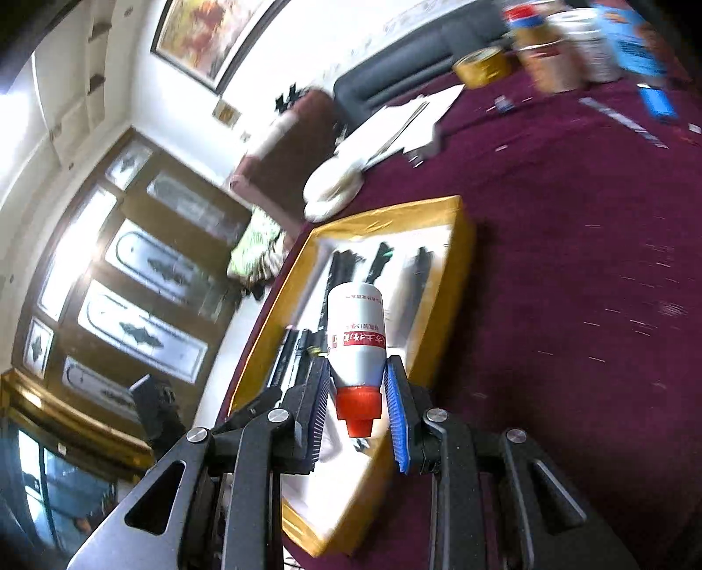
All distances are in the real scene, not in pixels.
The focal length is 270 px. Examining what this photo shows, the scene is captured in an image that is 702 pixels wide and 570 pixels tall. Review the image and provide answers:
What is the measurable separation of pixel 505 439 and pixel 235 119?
2.73m

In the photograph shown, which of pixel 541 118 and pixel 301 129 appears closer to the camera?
pixel 541 118

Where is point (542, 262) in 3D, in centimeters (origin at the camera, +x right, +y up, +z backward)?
(14.3, 2.6, -16.5)

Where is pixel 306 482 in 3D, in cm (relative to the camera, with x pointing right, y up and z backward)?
(-4.5, -17.8, -21.2)

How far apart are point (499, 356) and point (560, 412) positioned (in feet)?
0.20

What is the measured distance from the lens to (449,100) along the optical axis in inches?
14.61

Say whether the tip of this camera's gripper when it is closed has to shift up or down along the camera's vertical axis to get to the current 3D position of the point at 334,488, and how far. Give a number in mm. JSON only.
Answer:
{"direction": "down", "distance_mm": 128}

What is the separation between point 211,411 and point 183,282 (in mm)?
1420

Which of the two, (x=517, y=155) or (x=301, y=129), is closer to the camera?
(x=517, y=155)

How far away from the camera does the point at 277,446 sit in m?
0.07

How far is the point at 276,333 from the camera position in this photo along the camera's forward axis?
13.46 inches

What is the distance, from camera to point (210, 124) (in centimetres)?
199.6

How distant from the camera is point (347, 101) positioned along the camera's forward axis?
1313 millimetres

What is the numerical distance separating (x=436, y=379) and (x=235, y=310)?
314.5 centimetres

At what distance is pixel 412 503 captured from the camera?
14.5cm

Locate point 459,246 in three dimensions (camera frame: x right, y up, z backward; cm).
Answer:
(8.3, 3.9, -19.6)

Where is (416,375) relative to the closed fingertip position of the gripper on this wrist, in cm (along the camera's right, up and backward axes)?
(4.0, -1.4, -3.5)

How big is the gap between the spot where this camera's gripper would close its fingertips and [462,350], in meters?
0.10

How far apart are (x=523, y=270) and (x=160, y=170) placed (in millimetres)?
3486

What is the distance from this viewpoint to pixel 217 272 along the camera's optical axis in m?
2.84

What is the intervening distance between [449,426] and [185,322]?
3121 millimetres

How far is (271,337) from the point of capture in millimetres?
337

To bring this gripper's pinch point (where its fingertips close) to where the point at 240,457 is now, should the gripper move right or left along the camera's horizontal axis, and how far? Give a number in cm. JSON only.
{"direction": "left", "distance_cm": 2.9}

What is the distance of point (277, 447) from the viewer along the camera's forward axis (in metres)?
0.07

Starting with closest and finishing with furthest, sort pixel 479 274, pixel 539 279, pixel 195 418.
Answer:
pixel 539 279 < pixel 479 274 < pixel 195 418

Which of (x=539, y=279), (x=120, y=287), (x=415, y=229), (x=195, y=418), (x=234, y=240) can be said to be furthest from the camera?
(x=234, y=240)

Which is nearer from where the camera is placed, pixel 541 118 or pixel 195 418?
pixel 541 118
